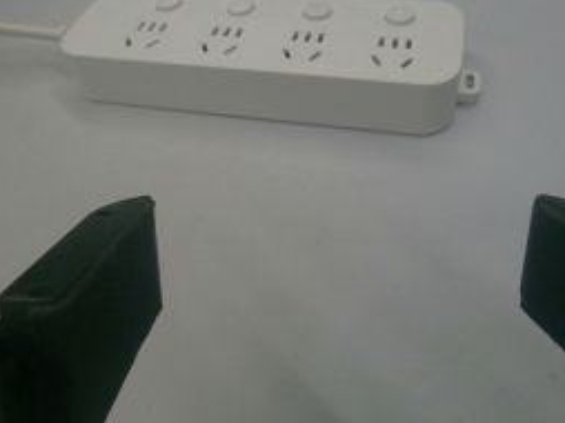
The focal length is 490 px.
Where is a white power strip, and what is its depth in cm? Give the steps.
Location: (301, 58)
Opposite edges: (62, 49), (458, 68)
Size in the image = √((458 - 62)² + (68 - 49)²) = 396 px
True size ≈ 19.4 cm
Depth = focal length · true size / size in the image = 490 · 19.4 / 396 = 24.0 cm
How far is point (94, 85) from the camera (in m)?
0.256
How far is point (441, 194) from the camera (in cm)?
21.0
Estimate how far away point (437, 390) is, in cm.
16.1
